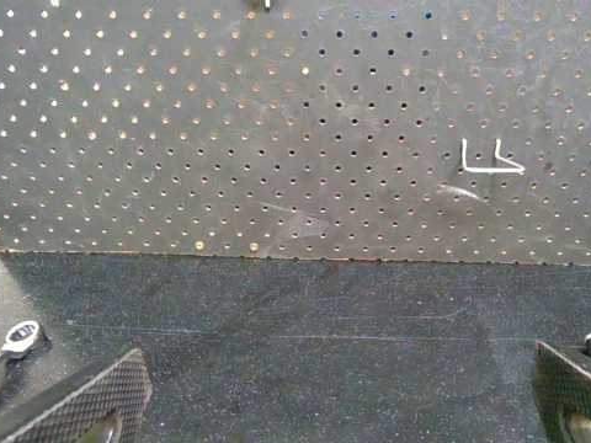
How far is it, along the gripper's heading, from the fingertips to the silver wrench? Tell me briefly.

It's 138 millimetres.

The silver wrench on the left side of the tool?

Yes

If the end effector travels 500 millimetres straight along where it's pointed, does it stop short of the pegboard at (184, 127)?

No

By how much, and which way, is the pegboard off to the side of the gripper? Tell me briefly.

Approximately 137 millimetres left.

